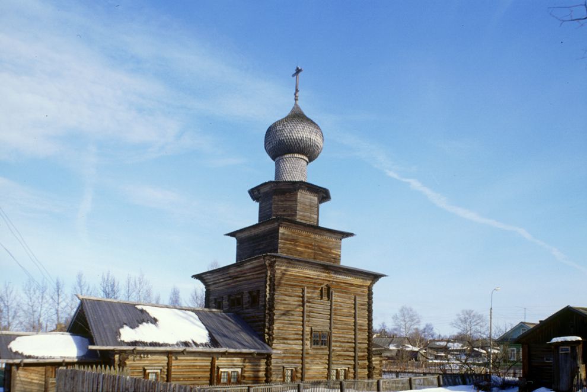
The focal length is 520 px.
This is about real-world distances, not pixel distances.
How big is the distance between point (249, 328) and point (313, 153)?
460 inches

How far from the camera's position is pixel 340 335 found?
2888 cm

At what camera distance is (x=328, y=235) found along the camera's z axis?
31.0 meters

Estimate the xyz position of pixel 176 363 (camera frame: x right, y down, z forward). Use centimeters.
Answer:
(-505, 726, 2259)

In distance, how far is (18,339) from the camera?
2133cm

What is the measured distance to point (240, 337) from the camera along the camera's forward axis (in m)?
25.7

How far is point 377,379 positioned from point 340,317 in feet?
15.0

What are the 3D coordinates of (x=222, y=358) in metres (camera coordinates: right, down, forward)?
(-3.27, 7.51, 24.16)

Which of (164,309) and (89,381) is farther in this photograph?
(164,309)

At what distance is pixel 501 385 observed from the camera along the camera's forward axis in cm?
3231

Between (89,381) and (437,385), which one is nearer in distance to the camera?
(89,381)

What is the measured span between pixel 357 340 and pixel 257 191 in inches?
420

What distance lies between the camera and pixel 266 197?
3155 centimetres

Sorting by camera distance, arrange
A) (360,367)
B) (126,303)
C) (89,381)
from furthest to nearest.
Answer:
(360,367) > (126,303) > (89,381)

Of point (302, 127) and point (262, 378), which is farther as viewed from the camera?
point (302, 127)

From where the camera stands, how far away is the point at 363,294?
3073 cm

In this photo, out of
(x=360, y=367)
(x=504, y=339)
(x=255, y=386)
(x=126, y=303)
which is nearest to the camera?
(x=255, y=386)

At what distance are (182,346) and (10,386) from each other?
6614mm

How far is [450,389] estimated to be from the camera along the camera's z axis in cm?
2841

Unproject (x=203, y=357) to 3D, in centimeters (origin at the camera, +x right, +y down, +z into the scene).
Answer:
(-405, 727, 2347)

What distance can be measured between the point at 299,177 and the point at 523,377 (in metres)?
17.3

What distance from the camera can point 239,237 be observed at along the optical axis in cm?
3228

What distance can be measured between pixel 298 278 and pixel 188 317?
6096 millimetres
